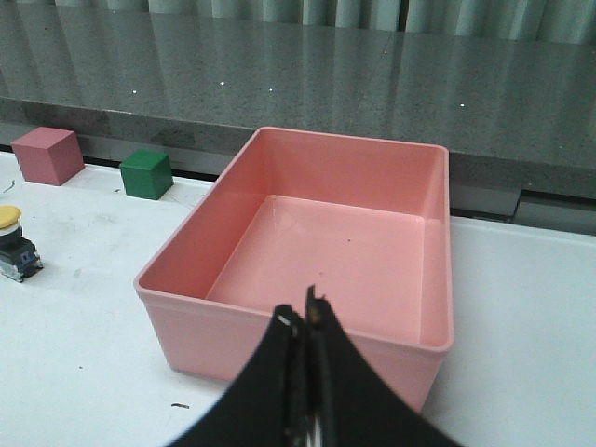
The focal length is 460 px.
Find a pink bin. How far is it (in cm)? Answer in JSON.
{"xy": [345, 214], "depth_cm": 60.7}
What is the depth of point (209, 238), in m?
0.472
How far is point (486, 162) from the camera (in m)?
0.563
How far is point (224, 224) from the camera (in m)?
0.505
